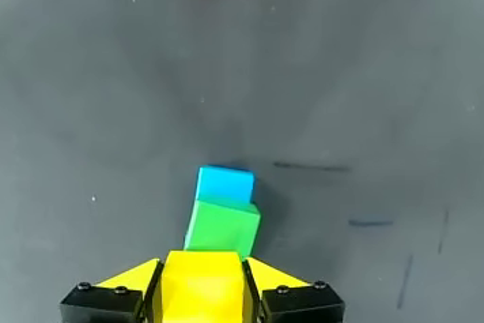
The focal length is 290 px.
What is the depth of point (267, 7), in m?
0.181
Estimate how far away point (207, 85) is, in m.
0.184
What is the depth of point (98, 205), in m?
0.189
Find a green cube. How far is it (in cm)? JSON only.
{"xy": [223, 225], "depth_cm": 12.3}
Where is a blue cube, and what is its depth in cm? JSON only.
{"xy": [218, 181], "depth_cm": 15.2}
